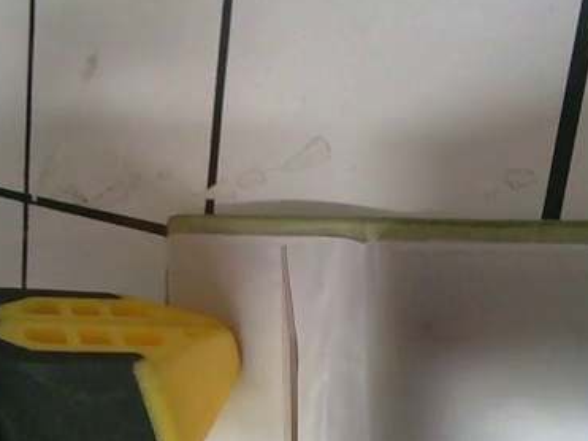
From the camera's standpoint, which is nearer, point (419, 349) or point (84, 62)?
point (419, 349)

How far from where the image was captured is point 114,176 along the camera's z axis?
22.1 centimetres

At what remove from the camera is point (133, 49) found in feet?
0.699

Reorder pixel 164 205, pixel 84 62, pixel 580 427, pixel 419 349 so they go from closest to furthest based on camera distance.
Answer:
pixel 580 427 < pixel 419 349 < pixel 164 205 < pixel 84 62

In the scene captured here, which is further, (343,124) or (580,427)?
(343,124)

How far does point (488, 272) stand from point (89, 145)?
150 millimetres

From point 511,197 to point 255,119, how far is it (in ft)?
0.251

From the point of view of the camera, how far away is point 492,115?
0.477 feet

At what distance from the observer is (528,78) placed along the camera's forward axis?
0.141m

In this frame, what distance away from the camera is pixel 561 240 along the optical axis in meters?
0.137

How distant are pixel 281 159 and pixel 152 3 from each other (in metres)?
0.072

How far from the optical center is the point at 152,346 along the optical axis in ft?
0.517

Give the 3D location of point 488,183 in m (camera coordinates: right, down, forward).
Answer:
(0.045, -0.008, 0.146)

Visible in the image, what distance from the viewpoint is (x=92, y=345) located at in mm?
152

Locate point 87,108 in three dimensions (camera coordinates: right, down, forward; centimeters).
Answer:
(-7.4, -4.0, 22.8)

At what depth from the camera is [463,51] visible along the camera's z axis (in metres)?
0.149

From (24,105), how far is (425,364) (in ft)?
0.617

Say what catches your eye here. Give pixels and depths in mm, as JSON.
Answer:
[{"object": "red credit card", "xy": [290, 349], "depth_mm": 177}]
